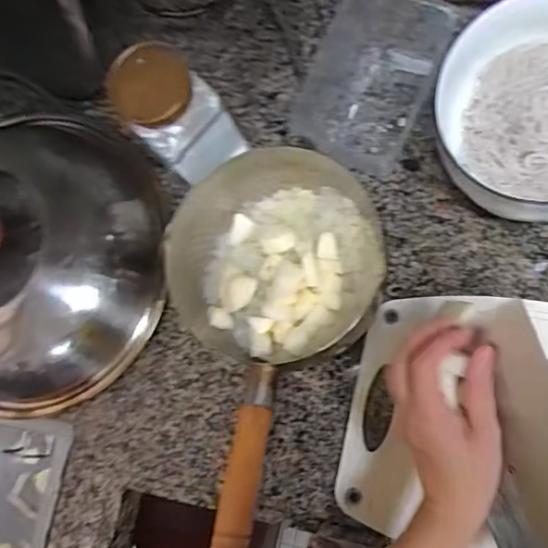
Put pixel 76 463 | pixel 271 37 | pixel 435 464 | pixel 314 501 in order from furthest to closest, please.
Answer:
pixel 271 37
pixel 76 463
pixel 314 501
pixel 435 464

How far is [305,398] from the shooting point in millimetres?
527

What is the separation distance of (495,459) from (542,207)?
23.6 centimetres

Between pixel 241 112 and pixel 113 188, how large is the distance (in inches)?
6.42

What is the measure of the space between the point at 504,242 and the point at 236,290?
27.6 centimetres

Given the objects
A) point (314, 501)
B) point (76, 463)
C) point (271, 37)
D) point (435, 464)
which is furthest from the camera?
point (271, 37)

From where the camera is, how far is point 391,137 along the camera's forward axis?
586 millimetres

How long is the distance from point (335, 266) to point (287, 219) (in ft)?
0.234

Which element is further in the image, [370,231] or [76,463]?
[76,463]

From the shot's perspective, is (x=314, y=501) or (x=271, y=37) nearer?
(x=314, y=501)

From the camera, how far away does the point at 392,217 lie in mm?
559

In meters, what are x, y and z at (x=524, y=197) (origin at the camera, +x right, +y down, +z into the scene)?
(0.234, -0.069, 0.474)

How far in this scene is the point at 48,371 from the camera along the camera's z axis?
65.7cm

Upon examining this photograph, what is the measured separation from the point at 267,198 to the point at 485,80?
0.792ft

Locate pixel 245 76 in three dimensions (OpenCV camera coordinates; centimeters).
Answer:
(-2.0, -21.0, 66.4)

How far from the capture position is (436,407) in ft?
1.093

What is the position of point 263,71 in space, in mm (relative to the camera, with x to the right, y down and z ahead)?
(-1, -214, 659)

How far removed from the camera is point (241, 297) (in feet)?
1.836

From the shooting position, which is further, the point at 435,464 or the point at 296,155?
the point at 296,155

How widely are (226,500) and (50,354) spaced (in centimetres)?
31.1

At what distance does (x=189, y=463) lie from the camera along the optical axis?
0.546 metres

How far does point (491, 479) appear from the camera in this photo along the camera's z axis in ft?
1.069

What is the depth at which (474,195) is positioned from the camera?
0.476 metres
